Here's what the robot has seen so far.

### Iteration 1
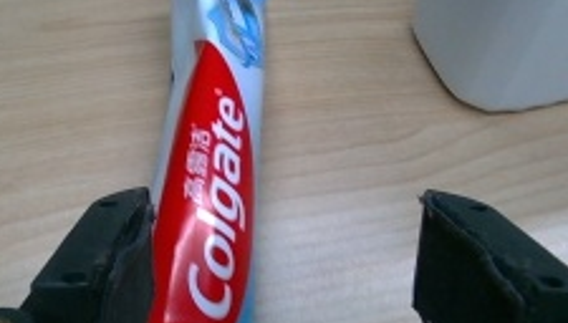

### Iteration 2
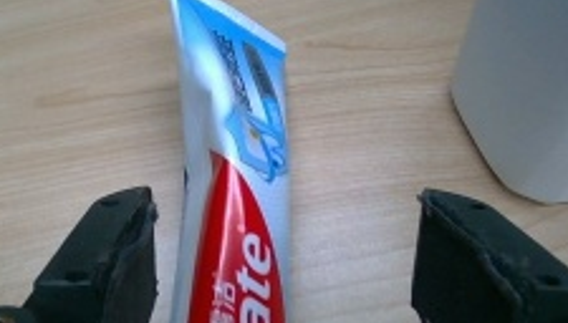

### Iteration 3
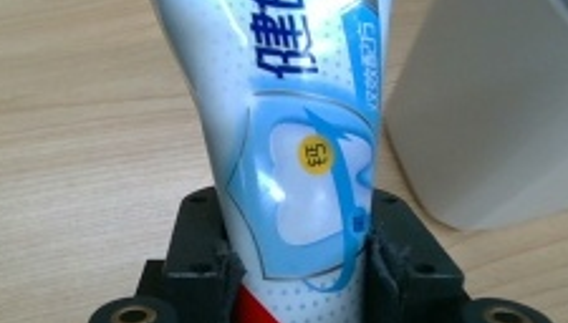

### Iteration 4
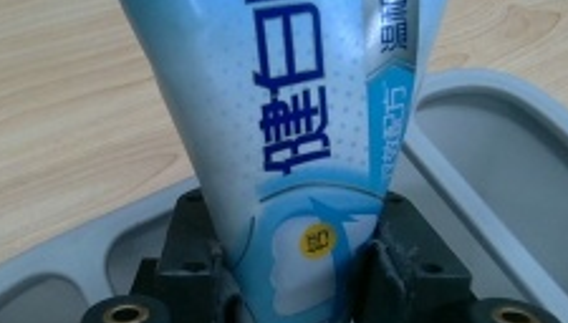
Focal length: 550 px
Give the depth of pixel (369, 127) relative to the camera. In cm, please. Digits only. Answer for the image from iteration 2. 21.6
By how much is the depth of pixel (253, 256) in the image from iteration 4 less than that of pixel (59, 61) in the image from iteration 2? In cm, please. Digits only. 15.5
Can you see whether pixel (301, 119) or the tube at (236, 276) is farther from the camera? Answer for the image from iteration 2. pixel (301, 119)
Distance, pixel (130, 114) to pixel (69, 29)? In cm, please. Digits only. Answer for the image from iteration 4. 6.8
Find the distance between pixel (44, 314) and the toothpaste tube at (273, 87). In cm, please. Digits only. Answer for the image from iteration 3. 14.8
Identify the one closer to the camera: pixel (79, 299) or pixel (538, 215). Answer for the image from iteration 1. pixel (79, 299)
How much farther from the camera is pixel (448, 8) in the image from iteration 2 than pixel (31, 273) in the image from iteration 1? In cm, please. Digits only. 7.0
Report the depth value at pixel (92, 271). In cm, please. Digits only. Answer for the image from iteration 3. 19.6
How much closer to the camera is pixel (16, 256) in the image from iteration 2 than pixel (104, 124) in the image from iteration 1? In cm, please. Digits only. 2.9
